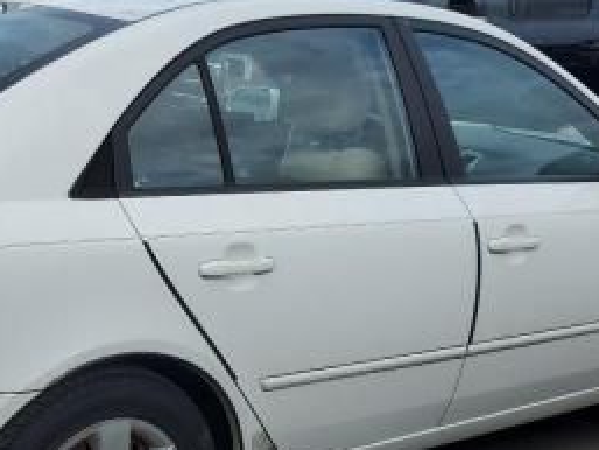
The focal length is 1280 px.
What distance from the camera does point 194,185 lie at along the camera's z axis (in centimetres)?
318

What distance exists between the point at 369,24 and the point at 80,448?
1.57m

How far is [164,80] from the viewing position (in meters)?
3.19

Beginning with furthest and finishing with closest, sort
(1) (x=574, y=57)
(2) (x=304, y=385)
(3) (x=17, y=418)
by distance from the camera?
(1) (x=574, y=57) → (2) (x=304, y=385) → (3) (x=17, y=418)

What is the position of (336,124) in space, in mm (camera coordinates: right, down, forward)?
(101, -278, 3627)

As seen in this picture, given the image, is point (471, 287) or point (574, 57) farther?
point (574, 57)

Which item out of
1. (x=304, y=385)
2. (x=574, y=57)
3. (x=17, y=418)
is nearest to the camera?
(x=17, y=418)

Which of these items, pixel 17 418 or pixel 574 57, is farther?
pixel 574 57

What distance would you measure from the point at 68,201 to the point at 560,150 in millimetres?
1930

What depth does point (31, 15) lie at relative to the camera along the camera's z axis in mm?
3511

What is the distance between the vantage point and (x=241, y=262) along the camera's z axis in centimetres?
316

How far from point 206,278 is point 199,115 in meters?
0.44

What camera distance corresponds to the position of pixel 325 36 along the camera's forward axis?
3.69 metres

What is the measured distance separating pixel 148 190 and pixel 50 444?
657 mm

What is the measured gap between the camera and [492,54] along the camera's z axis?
4148 mm

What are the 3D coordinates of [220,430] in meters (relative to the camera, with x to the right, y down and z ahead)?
(-0.21, 0.54, 3.32)

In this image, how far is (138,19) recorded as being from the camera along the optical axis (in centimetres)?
333

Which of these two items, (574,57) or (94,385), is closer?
(94,385)

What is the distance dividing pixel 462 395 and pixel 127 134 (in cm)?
141

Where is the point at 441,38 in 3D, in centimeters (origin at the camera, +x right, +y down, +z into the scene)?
(43, -56, 399)

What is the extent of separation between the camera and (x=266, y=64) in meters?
3.52

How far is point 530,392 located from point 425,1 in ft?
16.2

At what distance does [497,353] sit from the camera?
12.9ft
